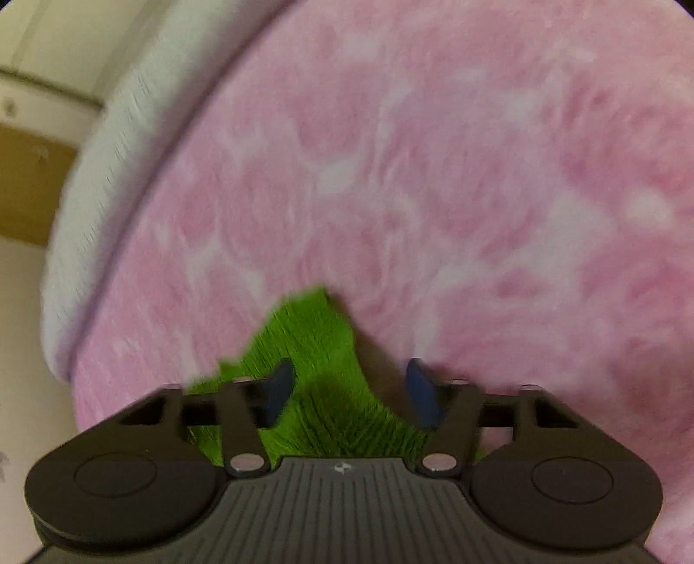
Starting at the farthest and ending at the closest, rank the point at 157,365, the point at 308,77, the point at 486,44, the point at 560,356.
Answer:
1. the point at 157,365
2. the point at 308,77
3. the point at 486,44
4. the point at 560,356

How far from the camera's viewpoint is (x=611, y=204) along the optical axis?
0.376ft

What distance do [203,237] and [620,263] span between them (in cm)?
37.2

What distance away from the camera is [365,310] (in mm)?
193

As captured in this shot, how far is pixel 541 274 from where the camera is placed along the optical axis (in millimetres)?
136

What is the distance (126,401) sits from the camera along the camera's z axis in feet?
1.466

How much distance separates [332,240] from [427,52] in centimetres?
17.3

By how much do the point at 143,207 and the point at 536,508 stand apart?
26.06 inches

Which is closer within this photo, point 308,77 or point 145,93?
point 308,77

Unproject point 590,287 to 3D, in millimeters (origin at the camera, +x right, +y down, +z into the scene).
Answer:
(116, -3, 119)

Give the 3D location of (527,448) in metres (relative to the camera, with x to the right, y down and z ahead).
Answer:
(0.040, 0.033, 0.056)

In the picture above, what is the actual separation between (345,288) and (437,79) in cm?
16.6

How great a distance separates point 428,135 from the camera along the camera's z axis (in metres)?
0.187

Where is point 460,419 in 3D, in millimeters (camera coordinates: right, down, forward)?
(29, 31, 73)

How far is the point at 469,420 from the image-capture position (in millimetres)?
72

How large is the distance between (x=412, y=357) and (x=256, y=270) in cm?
15.8

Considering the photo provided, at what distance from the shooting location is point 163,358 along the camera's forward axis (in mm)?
360

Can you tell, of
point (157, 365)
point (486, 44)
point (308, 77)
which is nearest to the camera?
point (486, 44)

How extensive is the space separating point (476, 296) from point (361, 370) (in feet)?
0.238

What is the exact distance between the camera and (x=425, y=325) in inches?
6.72

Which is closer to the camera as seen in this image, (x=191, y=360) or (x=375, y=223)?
(x=375, y=223)

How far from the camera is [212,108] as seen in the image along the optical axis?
413 mm
